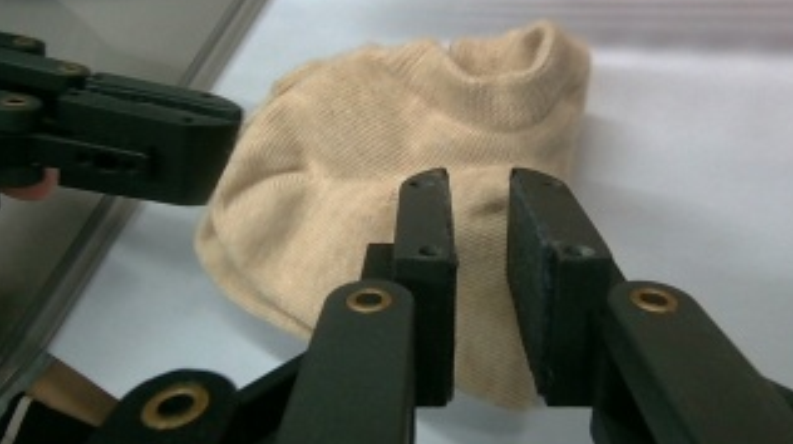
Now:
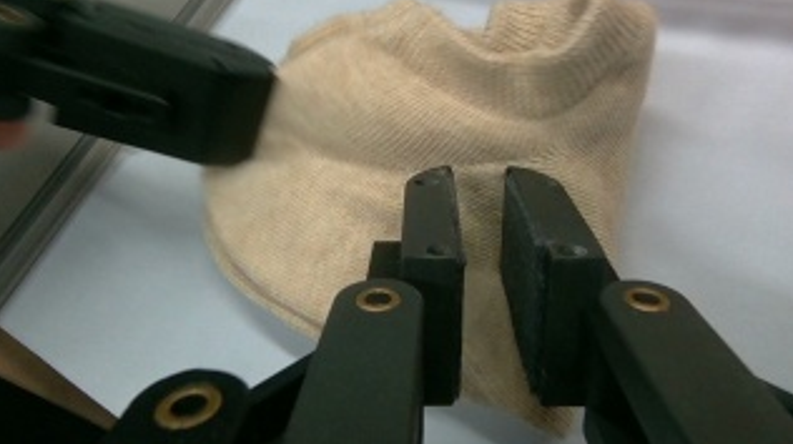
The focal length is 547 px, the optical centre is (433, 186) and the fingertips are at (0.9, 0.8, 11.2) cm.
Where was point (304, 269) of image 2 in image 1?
[309, 284]
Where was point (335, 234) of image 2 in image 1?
[332, 251]
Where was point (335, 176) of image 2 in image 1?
[334, 195]
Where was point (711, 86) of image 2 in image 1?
[639, 95]
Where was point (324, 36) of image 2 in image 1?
[308, 76]
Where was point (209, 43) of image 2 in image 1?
[184, 102]
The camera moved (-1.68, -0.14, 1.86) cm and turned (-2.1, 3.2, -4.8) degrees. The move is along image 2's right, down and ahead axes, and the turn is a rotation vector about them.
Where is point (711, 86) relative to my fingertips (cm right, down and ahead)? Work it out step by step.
In image 1: (639, 95)
Lens distortion: small
With the camera's turn undone = (639, 95) rotated by (2.1, -3.2, 4.8) degrees = (614, 92)
Shift in x = 614 − 711 = -97 px
Pixels from centre = 614 − 433 = 181 px
Depth = (focal length × move right − pixels from centre × move ahead) ÷ shift = (547 × (-1.68) − 181 × 1.86) ÷ (-97) = (-918.96 − 336.66) ÷ (-97) = -1255.62 ÷ (-97) = 12.9 cm
Right of the camera = (x − centre x) × depth ÷ focal length = (711 − 433) × 12.9 ÷ 547 = 6.6 cm
Down from the camera = (y − centre y) × depth ÷ focal length = (86 − 186) × 12.9 ÷ 547 = -2.4 cm
Offset = (right, down, depth) − fingertips = (6.6, -2.4, 12.9) − (0.9, 0.8, 11.2) = (5.7, -3.2, 1.7) cm
If I closed now, would that point be between the fingertips? no
